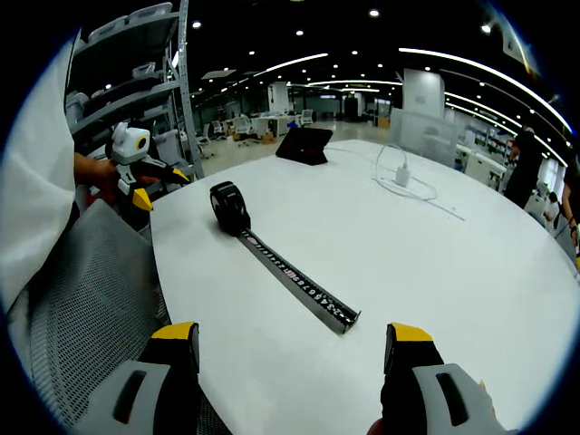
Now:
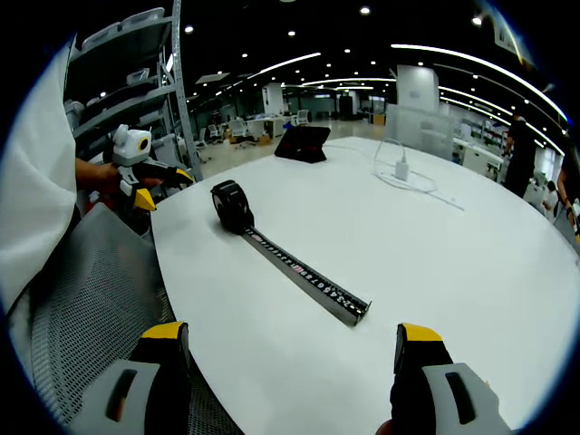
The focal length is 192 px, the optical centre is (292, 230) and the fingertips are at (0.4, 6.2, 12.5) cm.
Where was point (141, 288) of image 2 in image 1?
[137, 286]
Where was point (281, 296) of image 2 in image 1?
[273, 301]
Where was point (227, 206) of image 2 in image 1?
[224, 207]
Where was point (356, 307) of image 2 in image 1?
[346, 316]
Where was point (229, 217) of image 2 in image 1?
[226, 219]
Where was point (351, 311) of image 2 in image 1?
[340, 319]
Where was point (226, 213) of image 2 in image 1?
[223, 214]
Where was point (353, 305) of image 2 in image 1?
[343, 314]
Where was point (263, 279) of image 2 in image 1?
[257, 282]
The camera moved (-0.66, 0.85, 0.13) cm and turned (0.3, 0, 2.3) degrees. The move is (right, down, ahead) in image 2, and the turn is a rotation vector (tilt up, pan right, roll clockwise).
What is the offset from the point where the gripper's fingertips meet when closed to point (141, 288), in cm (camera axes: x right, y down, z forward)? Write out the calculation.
Same point in image 1: (137, 286)
Lens distortion: too large to triangulate
Depth ≈ 22.5 cm
Right of the camera ≈ -23.8 cm
Down from the camera ≈ 9.2 cm
From the fingertips = (right, down, depth) - fingertips = (-23.8, 9.2, 22.5) - (0.4, 6.2, 12.5) = (-24.2, 3.0, 10.0) cm
Would closing now pinch that exact spot? no
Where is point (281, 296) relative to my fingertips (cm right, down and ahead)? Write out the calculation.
Same point in image 1: (273, 301)
Lens distortion: small
With the camera's turn undone = (273, 301) rotated by (-0.3, 0, -2.3) degrees = (276, 303)
Disparity in y = 303 - 296 = 7 px, too small to triangulate
Depth ≈ 21.1 cm
Right of the camera ≈ -1.2 cm
Down from the camera ≈ 7.6 cm
From the fingertips = (right, down, depth) - fingertips = (-1.2, 7.6, 21.1) - (0.4, 6.2, 12.5) = (-1.6, 1.4, 8.6) cm
Would closing now pinch that exact spot? no
